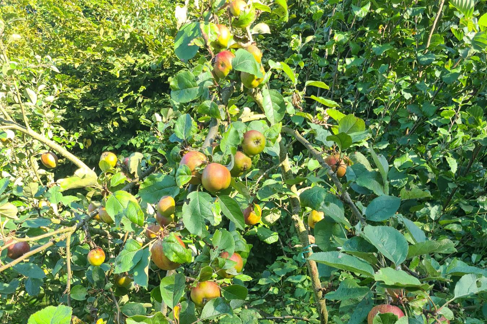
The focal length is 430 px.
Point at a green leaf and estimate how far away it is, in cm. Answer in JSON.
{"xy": [343, 262], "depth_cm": 66.6}
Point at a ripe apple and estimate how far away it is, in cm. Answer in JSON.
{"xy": [162, 257], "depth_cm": 87.6}
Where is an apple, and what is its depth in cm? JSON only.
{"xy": [193, 164], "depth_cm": 88.5}
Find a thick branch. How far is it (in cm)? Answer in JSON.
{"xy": [329, 171], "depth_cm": 104.4}
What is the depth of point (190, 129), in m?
0.97
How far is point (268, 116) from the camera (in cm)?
101.3
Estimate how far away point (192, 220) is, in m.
0.84
